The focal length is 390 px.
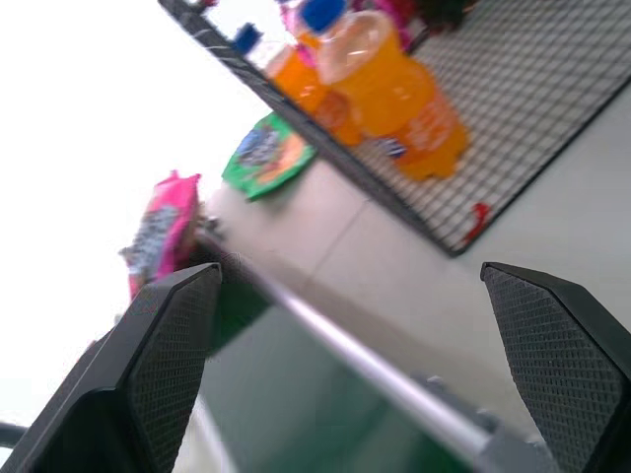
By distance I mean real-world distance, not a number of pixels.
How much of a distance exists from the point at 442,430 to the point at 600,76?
10.21 inches

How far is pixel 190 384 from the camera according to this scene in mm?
80

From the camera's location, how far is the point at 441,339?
0.237m

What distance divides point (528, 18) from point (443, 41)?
9.2 centimetres

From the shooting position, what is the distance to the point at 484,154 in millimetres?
292

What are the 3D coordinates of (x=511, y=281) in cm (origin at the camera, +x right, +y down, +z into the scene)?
(4.6, 1.0, 8.9)

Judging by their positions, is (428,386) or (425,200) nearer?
(428,386)

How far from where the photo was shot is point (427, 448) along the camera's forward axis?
0.143 metres

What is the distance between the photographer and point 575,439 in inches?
2.60

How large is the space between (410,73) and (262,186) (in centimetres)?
28.3

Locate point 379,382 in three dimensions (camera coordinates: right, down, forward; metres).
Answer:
(0.029, 0.064, 0.171)

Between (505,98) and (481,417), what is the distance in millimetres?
264

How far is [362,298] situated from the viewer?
303mm

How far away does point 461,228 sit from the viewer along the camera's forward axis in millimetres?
271

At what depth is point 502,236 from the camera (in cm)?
24.4

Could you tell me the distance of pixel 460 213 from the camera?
278 millimetres

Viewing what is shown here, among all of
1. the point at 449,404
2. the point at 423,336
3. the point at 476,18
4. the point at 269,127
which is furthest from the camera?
the point at 269,127

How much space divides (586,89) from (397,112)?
128 mm

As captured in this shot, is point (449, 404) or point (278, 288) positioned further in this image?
point (278, 288)

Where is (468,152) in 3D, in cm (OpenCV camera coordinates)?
(12.2, -6.8, 30.5)

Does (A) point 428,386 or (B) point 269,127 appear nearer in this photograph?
(A) point 428,386

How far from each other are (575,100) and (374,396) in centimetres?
24.2

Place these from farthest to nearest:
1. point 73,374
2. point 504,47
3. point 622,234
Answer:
point 504,47 → point 622,234 → point 73,374
